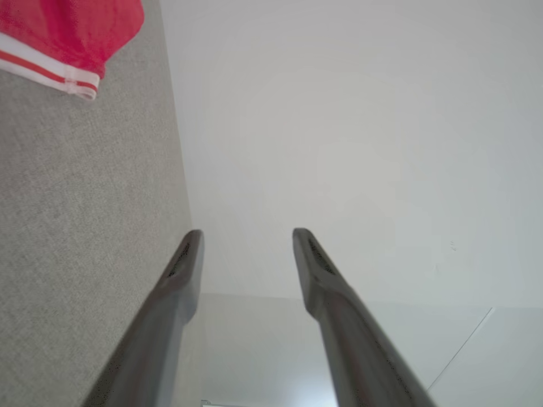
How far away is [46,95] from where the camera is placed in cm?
14.1

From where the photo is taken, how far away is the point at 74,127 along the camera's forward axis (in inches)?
6.48

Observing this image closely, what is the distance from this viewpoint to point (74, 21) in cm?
13.2

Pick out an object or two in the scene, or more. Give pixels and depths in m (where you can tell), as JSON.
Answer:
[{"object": "grey fabric-covered counter", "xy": [30, 226], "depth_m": 0.137}, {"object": "plain white wall", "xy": [370, 142]}, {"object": "red jersey garment", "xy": [59, 23], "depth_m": 0.127}]

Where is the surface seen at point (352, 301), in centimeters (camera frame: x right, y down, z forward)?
(2.1, 2.6, 7.5)

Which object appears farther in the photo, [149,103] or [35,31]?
[149,103]

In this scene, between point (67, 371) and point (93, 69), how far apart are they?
0.645 feet

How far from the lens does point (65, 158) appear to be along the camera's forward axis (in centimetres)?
15.8

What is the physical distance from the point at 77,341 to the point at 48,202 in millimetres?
100

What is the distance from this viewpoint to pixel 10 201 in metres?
0.125

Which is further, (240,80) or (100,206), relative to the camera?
(240,80)

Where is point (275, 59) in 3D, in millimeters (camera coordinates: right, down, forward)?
(6, -248, 471)

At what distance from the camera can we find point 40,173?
0.463 ft

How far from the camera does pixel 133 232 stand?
0.792 feet

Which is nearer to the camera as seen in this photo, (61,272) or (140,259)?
(61,272)

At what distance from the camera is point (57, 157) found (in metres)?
0.152

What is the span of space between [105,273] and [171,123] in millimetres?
211

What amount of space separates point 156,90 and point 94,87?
5.39 inches
